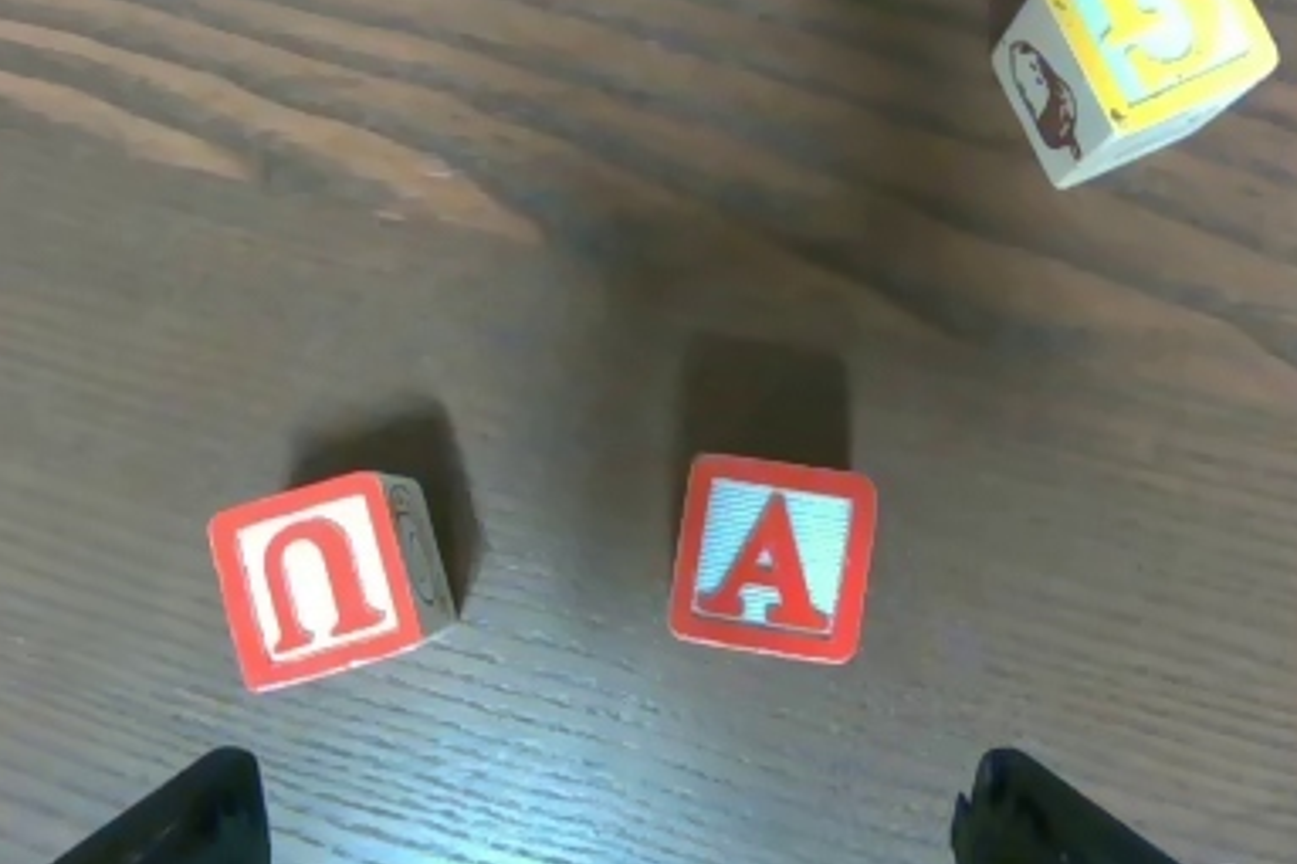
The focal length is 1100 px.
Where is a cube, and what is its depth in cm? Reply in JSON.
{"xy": [336, 591], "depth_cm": 17.9}
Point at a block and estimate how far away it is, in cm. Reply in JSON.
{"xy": [1132, 49], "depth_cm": 17.9}
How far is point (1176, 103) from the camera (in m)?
0.178
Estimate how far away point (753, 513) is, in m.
0.176
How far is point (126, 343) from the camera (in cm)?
21.7
